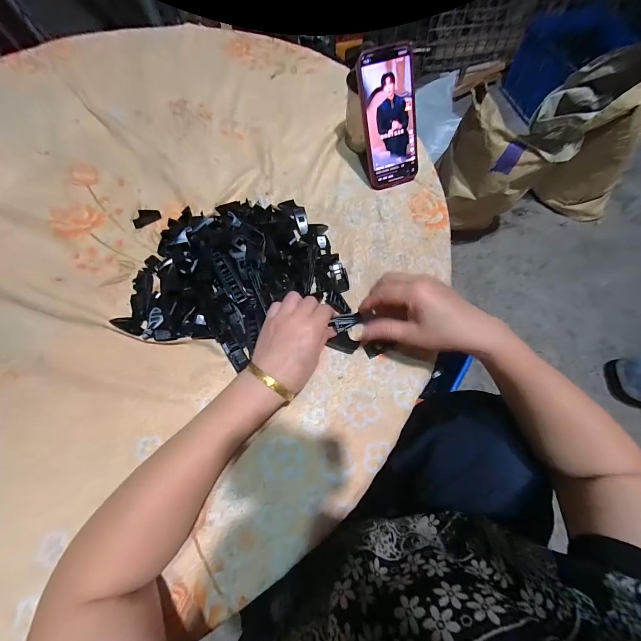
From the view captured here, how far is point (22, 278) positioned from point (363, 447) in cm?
50.9

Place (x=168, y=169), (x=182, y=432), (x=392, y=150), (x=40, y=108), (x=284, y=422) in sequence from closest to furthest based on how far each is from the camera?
(x=182, y=432)
(x=284, y=422)
(x=392, y=150)
(x=168, y=169)
(x=40, y=108)

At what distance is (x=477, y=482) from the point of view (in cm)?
34.4

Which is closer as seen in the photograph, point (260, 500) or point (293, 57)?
point (260, 500)

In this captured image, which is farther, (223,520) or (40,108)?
(40,108)

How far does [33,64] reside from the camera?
644 millimetres

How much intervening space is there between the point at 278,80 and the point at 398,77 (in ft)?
1.04

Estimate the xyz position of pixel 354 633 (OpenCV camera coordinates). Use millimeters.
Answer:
(25, 232, 205)

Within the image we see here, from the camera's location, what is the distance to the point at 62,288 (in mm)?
391

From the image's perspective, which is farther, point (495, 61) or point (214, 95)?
point (495, 61)

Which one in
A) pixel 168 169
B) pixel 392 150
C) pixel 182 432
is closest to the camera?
pixel 182 432

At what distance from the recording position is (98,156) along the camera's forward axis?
490 mm

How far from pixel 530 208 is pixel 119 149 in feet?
4.95

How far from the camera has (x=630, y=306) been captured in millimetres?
1070

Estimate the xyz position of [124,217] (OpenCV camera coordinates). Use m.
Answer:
(-0.312, -0.164, 0.440)

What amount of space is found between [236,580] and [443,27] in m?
2.42

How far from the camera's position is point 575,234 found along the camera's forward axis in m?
1.17

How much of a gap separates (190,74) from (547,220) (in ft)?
4.63

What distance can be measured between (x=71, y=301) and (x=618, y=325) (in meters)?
1.66

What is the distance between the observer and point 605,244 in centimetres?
112.1

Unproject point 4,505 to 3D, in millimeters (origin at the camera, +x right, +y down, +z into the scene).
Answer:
(-328, 192, 287)

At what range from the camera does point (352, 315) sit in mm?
343

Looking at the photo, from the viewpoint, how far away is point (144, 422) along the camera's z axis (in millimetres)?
316
